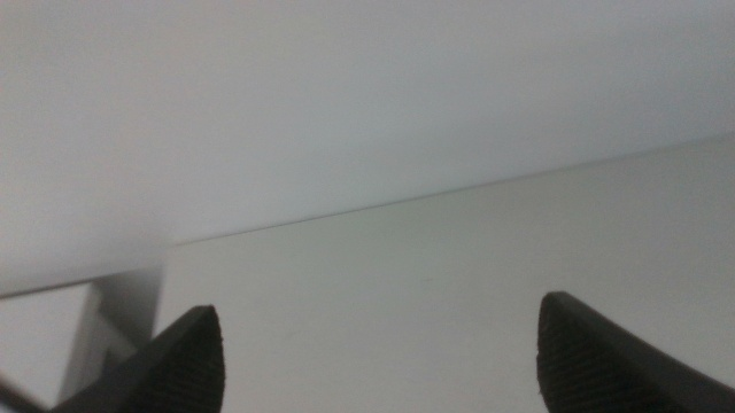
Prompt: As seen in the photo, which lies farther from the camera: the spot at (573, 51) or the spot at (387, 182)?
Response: The spot at (387, 182), by depth.

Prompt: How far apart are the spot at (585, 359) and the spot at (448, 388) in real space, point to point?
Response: Straight line: 41.2 centimetres.

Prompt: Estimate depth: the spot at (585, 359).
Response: It's about 9.9 centimetres away.

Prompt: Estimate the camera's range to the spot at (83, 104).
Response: I'd estimate 50.8 centimetres.

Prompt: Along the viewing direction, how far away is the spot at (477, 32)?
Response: Around 51.5 centimetres.

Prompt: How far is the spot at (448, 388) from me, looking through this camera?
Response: 48.4 centimetres, roughly.

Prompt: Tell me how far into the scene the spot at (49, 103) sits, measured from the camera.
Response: It's 50.2 centimetres away.

